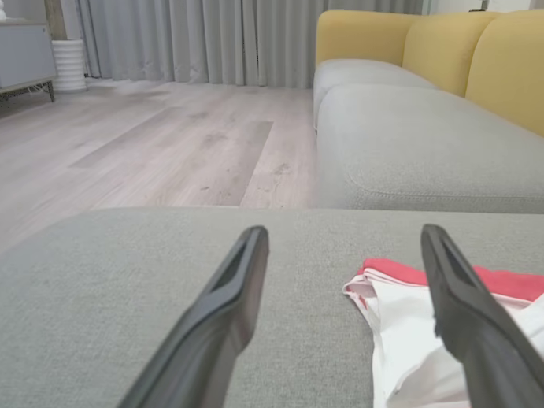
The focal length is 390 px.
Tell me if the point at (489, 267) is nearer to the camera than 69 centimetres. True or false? True
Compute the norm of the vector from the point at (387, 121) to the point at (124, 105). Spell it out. Two hundred thirty centimetres
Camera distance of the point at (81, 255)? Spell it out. Thirty-eight centimetres
